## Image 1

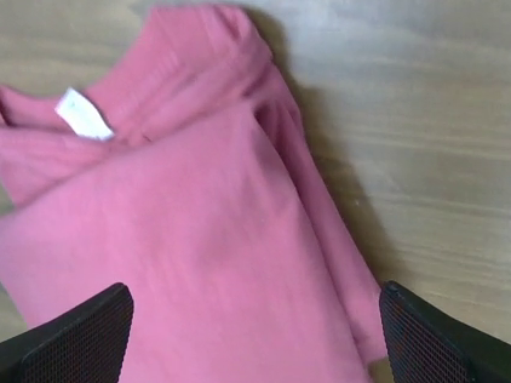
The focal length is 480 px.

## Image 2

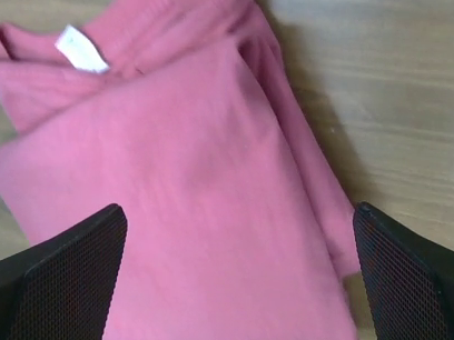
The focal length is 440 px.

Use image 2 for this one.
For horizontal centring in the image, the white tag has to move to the right.
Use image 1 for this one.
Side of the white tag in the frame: left.
